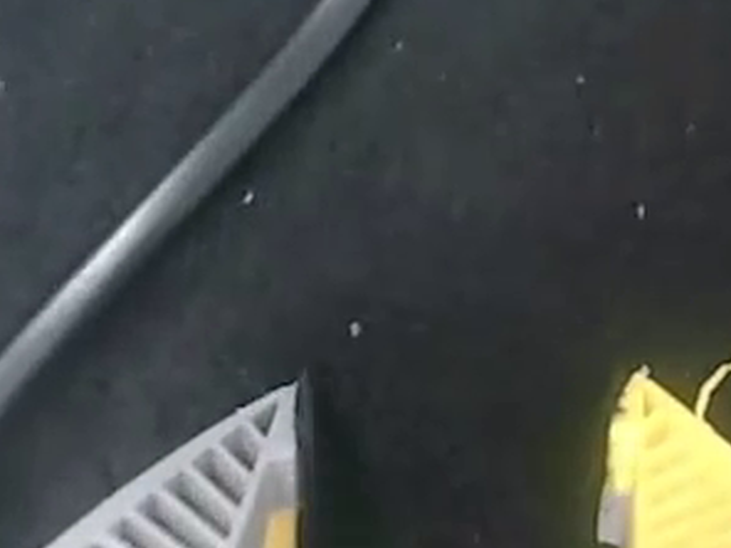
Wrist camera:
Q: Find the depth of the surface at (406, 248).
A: about 123 mm
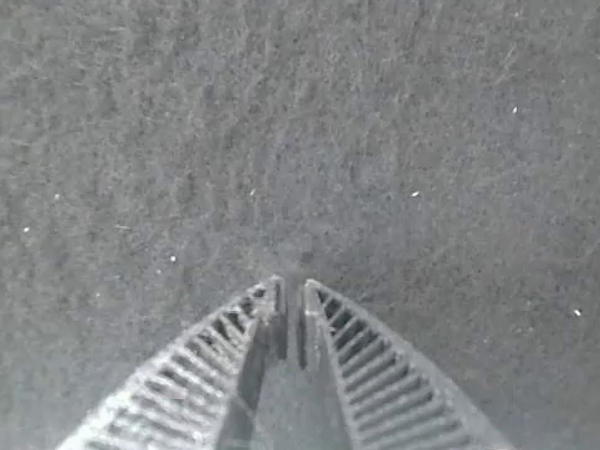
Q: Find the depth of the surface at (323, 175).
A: about 143 mm
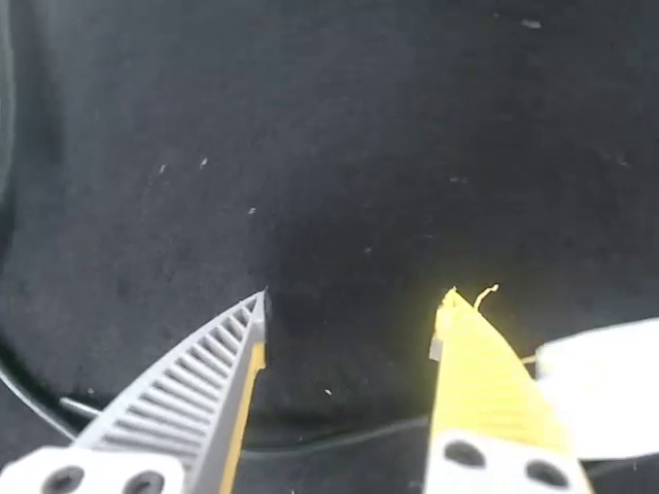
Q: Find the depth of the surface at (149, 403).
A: about 86 mm
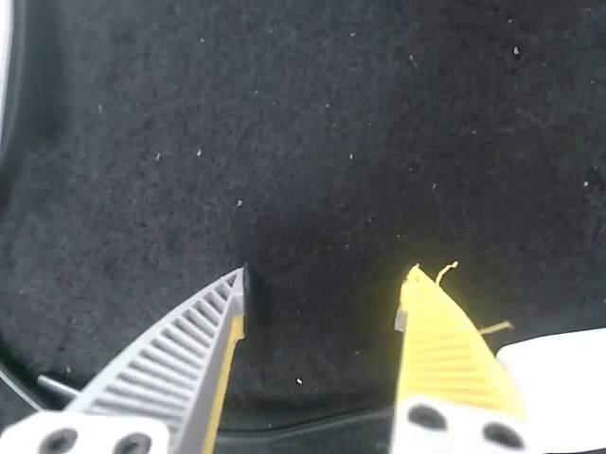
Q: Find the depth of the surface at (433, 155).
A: about 126 mm
